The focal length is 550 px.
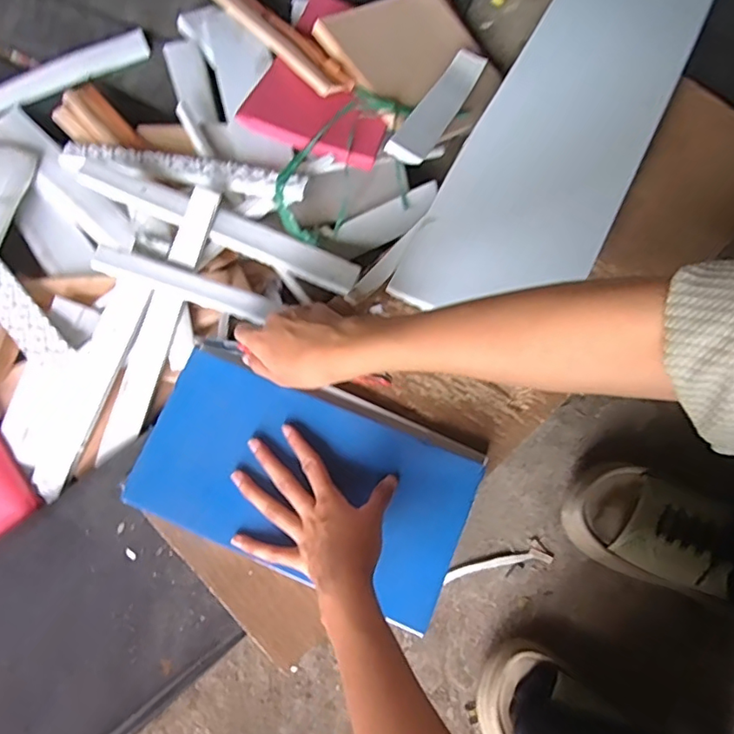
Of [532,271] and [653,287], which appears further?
[532,271]

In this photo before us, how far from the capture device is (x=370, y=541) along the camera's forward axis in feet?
1.319

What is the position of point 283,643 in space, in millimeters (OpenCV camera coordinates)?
(-72, 238, 448)

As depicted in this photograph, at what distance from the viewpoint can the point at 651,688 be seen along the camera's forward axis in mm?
527

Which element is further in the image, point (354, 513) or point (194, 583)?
point (194, 583)

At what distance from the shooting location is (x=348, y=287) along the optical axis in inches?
21.53

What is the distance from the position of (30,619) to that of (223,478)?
0.705 ft

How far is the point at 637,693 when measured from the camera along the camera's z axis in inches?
20.67

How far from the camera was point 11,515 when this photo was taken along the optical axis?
48.5 cm

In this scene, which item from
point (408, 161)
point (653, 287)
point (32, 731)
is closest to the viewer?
point (653, 287)

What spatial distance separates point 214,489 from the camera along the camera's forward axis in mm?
472

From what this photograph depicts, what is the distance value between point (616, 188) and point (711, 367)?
0.380 metres

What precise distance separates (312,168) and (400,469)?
315 millimetres

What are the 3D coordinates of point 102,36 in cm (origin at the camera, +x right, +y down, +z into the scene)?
(-32.4, -40.0, 69.3)

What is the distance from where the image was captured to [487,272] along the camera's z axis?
587mm

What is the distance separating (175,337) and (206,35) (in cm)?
37.2

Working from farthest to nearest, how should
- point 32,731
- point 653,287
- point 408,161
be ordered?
point 408,161 → point 32,731 → point 653,287

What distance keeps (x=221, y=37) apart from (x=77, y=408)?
1.447ft

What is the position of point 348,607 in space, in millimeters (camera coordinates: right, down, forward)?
(-12, 153, 336)

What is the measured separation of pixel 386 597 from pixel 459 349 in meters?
0.220

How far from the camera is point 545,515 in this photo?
56.7 centimetres

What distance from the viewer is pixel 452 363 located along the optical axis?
356 mm

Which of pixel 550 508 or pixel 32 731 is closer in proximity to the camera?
pixel 32 731
